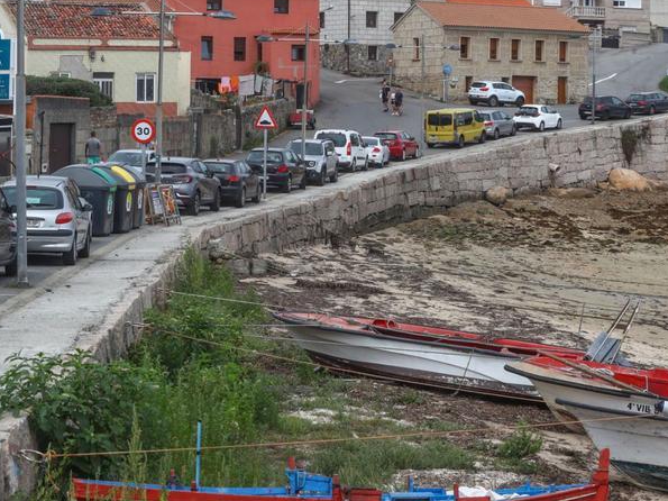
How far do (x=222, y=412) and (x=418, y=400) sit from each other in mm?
5537

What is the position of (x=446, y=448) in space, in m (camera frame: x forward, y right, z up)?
(15.53, 1.19, -2.11)

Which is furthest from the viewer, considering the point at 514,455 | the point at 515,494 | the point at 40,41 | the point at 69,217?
the point at 40,41

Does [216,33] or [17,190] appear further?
[216,33]

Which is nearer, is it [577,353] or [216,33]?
[577,353]

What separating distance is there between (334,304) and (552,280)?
1210 cm

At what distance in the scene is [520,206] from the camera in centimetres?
5587

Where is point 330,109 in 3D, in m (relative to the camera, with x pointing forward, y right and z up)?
(74.44, -0.17, 7.19)

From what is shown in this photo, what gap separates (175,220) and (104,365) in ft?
74.2

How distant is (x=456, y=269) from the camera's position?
127 feet

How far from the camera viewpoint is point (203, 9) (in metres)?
74.9

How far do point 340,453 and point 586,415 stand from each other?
336 cm

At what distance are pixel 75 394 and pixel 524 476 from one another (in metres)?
5.44

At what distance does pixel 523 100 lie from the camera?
7720 centimetres

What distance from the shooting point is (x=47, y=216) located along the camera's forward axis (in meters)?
25.1

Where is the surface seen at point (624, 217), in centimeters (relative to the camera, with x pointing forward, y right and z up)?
(5395, 1074, 122)

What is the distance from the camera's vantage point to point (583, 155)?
63.7 meters

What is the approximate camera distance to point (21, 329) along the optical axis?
16.4 metres

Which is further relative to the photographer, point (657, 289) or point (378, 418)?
point (657, 289)

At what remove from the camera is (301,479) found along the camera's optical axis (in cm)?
1104

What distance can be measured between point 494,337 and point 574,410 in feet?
23.1

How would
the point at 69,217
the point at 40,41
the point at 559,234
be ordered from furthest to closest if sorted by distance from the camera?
the point at 40,41 > the point at 559,234 > the point at 69,217

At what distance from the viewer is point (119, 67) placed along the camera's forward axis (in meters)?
61.0
